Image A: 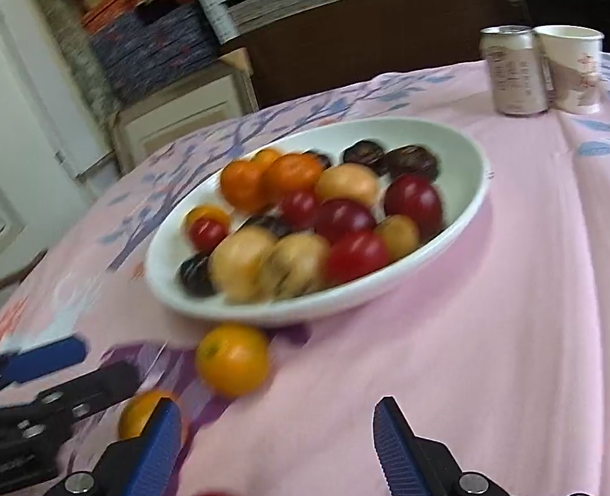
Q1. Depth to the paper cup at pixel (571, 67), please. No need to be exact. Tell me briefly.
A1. The depth is 29 cm.

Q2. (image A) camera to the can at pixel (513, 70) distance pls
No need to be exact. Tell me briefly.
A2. Roughly 32 cm.

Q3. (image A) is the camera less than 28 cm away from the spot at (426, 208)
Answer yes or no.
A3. yes

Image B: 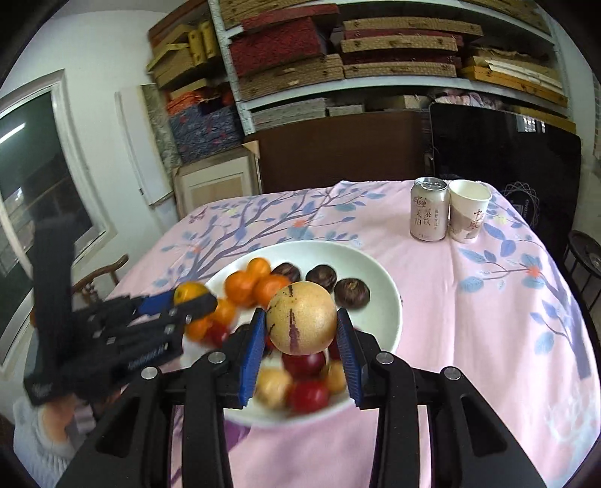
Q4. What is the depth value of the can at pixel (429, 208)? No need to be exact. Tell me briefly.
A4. It's roughly 29 cm from the lens.

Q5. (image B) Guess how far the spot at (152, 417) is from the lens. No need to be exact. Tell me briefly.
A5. Roughly 5 cm.

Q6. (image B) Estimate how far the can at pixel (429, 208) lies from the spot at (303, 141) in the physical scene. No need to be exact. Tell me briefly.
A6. Close to 89 cm.

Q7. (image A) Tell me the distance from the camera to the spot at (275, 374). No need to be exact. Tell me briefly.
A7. I'd say 20 cm.

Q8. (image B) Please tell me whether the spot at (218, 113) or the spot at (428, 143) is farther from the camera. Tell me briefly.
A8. It would be the spot at (218, 113).

